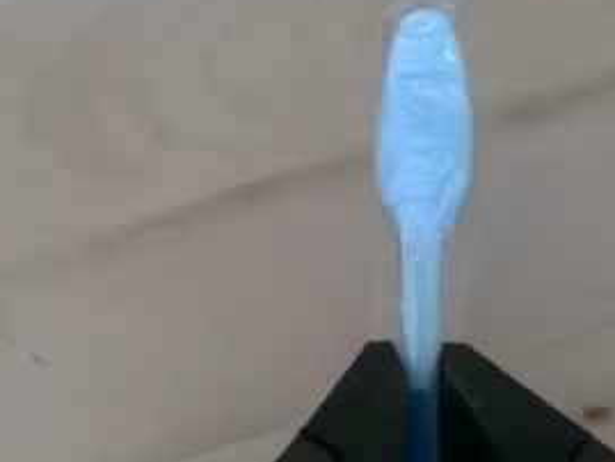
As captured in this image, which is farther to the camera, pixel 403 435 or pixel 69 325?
pixel 69 325

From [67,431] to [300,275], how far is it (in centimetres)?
5.3

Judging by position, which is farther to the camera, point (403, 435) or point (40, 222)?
point (40, 222)

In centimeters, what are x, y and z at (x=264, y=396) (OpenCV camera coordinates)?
(-0.8, 3.1, 13.7)

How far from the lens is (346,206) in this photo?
0.463 feet

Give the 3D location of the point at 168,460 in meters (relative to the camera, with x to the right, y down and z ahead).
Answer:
(-0.026, 0.042, 0.138)

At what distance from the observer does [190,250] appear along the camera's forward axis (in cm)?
14.4

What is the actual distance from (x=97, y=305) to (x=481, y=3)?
0.095 m

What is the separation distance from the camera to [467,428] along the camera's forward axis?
83 mm

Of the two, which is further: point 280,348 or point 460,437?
point 280,348

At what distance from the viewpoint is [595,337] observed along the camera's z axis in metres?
0.131

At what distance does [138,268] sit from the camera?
14.5 cm

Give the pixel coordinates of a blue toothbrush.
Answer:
[428, 120]

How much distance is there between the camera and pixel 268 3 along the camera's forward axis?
15.0 centimetres

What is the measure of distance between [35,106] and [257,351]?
0.067 meters

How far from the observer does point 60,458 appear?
0.461ft

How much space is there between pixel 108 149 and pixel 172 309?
3.5 cm

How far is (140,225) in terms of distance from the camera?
0.146m
